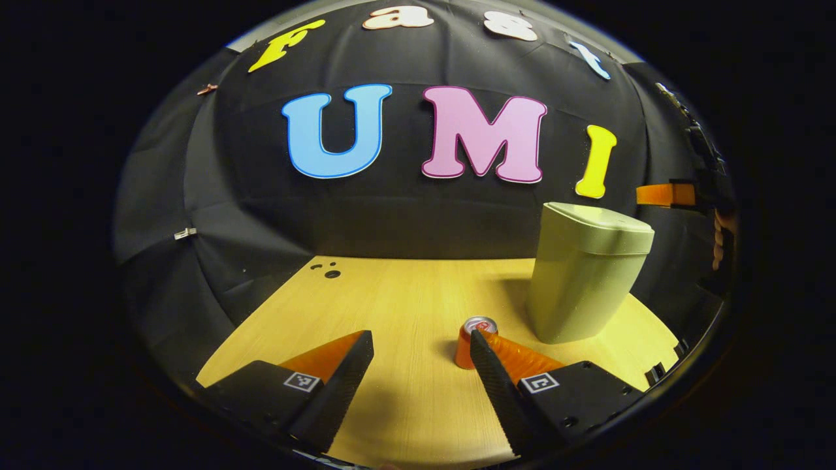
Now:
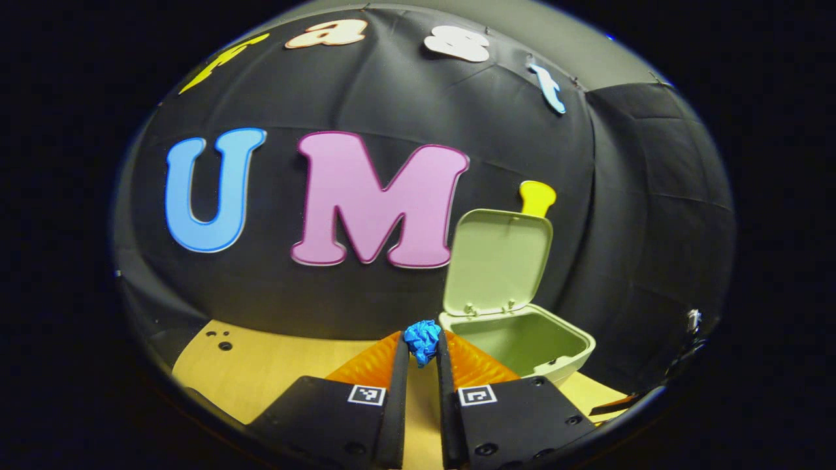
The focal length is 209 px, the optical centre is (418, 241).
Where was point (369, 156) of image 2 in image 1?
[477, 102]
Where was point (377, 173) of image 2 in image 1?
[484, 113]
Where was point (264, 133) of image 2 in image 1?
[390, 87]
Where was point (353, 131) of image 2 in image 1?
[460, 86]
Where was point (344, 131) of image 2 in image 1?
[454, 86]
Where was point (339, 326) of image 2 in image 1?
[450, 237]
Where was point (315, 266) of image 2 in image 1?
[439, 179]
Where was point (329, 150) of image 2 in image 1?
[447, 98]
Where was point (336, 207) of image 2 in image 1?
[457, 135]
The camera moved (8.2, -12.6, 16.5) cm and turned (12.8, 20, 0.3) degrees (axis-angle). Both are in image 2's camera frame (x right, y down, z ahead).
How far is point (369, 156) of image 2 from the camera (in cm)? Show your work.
In image 1: (477, 102)
Lens distortion: too large to triangulate
Depth ~ 38.1 cm
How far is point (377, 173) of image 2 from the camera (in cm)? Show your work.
In image 1: (484, 113)
Lens distortion: too large to triangulate
Depth ~ 39.5 cm
